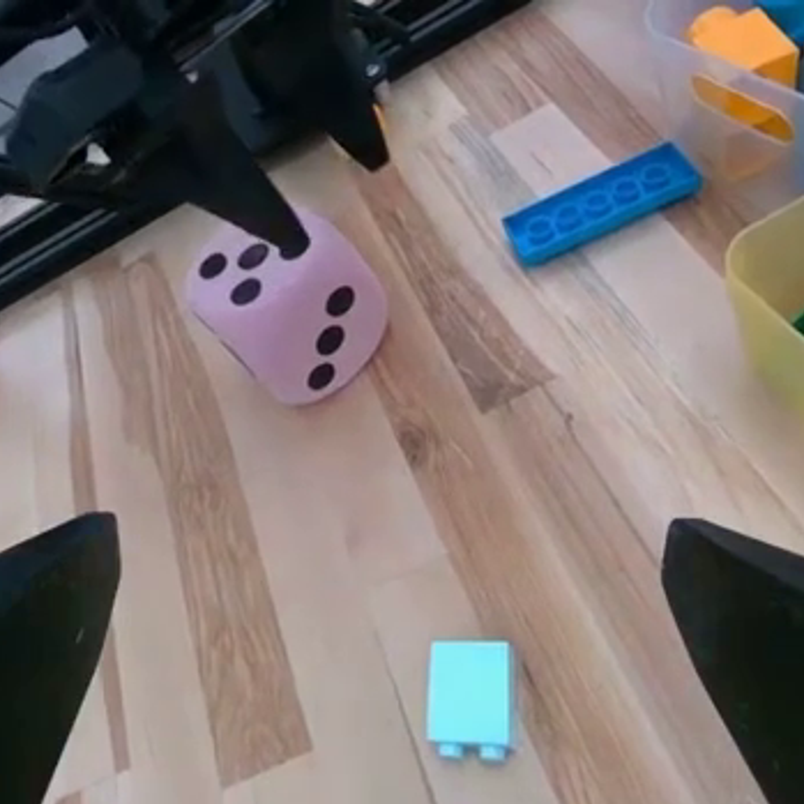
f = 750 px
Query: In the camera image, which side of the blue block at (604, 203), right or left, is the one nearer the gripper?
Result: left
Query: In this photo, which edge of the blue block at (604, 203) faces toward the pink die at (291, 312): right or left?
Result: left
